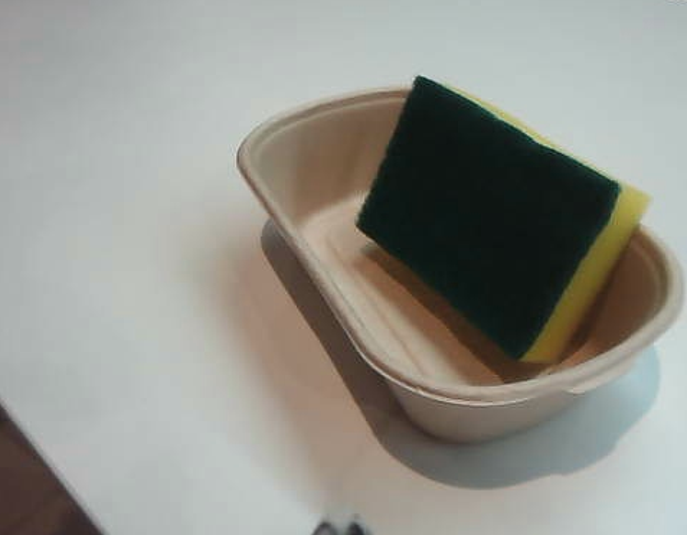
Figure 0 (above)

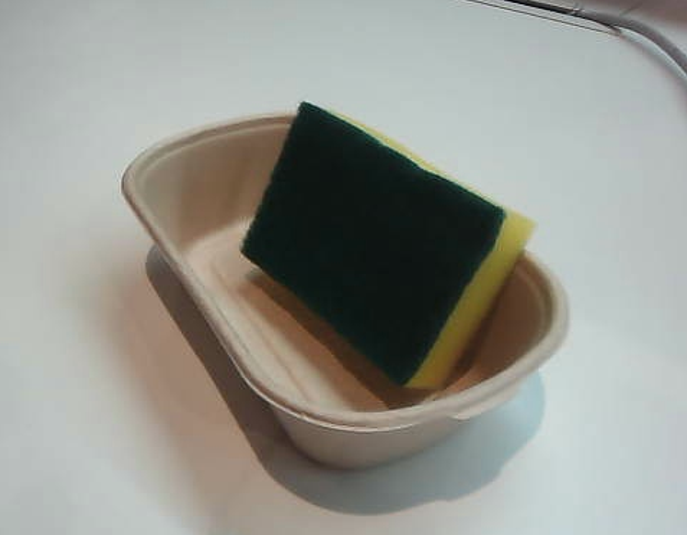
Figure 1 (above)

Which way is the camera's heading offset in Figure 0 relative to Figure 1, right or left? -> Left.
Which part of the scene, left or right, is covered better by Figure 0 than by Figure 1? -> Left.
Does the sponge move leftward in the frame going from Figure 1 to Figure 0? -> No.
